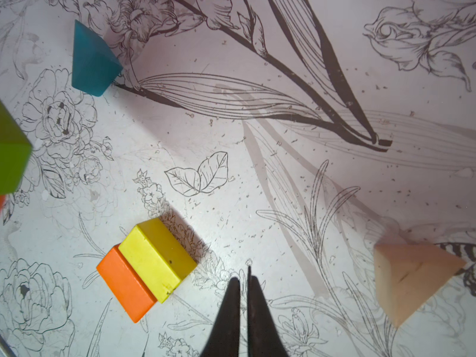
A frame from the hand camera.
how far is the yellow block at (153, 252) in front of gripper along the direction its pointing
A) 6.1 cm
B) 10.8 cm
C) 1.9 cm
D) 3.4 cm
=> A)
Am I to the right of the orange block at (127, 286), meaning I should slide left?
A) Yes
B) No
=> A)
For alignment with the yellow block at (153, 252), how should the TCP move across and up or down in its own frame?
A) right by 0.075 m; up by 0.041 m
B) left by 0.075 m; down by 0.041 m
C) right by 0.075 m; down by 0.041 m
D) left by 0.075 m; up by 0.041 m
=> B)
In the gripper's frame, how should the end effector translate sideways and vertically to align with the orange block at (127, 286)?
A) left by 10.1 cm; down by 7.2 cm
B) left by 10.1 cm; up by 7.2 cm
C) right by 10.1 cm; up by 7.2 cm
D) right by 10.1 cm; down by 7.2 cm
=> A)
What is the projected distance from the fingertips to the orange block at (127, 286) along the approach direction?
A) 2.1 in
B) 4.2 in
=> A)
